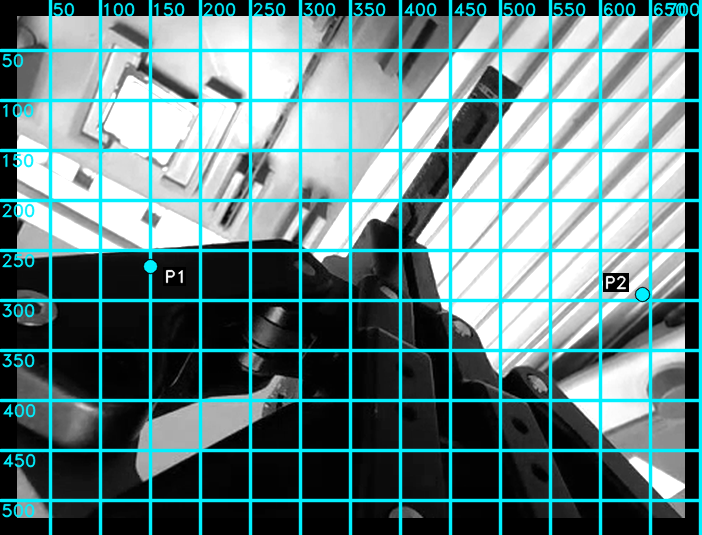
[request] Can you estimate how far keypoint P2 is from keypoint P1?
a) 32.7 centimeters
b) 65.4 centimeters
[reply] a
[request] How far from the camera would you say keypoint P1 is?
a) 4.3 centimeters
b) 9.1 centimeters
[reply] b
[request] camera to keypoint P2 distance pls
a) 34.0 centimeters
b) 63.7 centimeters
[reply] a
